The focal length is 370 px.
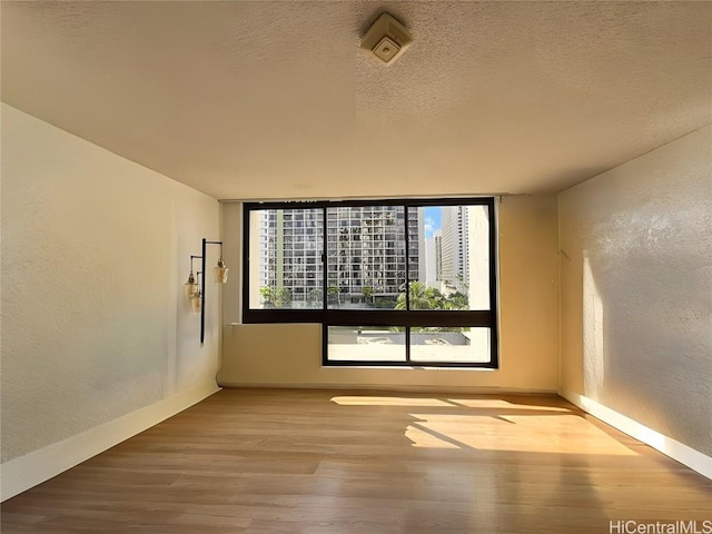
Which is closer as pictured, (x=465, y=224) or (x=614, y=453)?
(x=614, y=453)

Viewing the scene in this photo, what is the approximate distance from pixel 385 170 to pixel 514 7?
202 centimetres

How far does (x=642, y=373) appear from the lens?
293 cm

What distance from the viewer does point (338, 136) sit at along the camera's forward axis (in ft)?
8.31

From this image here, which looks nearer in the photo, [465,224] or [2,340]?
[2,340]

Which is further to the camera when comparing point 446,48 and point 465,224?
point 465,224

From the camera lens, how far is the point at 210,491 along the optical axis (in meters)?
2.24

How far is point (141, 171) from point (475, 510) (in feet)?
11.7

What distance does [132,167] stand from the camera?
3123 millimetres

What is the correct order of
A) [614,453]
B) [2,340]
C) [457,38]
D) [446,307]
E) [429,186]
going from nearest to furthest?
[457,38], [2,340], [614,453], [429,186], [446,307]

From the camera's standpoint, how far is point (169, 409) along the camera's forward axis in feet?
11.8

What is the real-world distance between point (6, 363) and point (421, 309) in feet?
12.5

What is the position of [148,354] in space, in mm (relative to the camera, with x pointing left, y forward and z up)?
(1859, 3297, -783)

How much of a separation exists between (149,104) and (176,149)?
0.79 metres

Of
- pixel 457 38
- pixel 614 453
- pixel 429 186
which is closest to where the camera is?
pixel 457 38

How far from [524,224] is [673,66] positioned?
2.78 metres

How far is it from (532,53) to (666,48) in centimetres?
57

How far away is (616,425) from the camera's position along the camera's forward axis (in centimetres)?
323

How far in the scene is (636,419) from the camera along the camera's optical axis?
301 cm

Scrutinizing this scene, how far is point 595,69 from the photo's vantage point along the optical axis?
1.73 m

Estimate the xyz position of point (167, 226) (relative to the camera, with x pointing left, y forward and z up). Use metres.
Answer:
(1.84, 3.59, 0.40)

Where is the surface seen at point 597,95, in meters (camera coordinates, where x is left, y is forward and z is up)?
(-1.29, 1.97, 0.92)

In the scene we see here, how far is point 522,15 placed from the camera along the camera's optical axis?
1.38m
